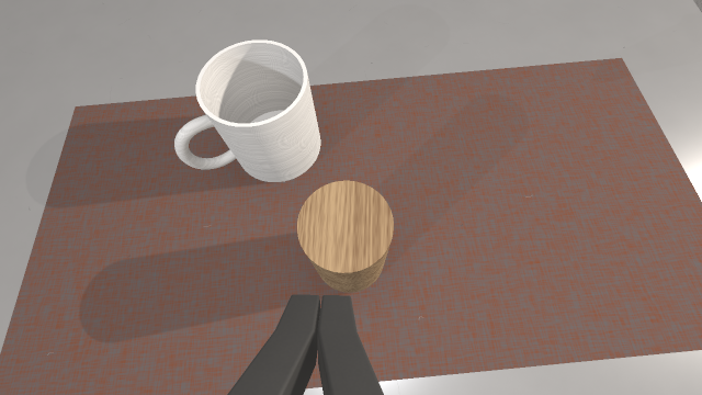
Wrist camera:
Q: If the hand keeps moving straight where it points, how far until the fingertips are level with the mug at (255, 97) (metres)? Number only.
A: 0.234
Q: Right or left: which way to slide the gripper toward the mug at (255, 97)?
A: left
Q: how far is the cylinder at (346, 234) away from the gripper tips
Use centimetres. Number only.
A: 8.5
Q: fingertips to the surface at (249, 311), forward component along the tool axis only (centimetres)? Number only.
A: 11.9
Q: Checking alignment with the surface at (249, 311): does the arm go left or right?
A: left
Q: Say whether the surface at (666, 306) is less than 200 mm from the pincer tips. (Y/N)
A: N.
